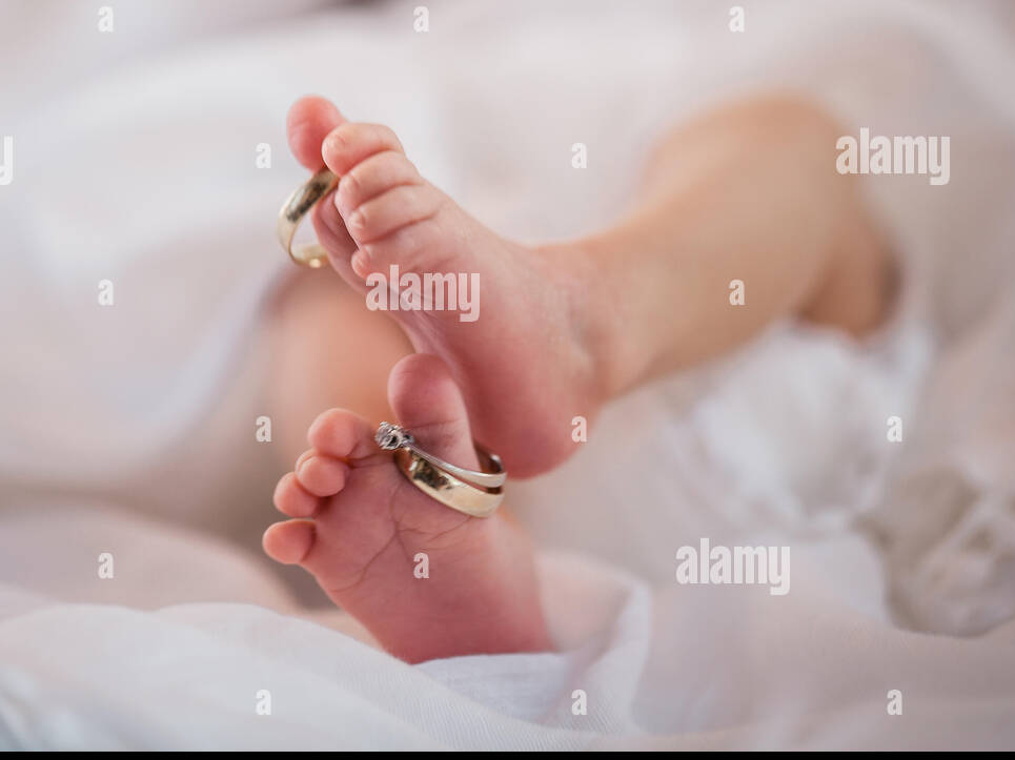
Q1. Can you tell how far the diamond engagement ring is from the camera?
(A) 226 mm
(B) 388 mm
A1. (A) 226 mm

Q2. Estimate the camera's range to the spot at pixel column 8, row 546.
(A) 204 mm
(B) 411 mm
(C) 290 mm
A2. (C) 290 mm

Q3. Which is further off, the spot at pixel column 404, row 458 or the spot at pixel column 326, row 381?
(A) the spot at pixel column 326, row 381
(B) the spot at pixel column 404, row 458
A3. (A) the spot at pixel column 326, row 381

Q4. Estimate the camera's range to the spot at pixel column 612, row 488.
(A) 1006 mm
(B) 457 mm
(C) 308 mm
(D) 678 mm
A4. (C) 308 mm

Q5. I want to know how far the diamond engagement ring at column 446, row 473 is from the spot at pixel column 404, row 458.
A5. 7 mm.

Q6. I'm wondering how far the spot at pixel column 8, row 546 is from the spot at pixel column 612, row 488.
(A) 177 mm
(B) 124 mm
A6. (B) 124 mm

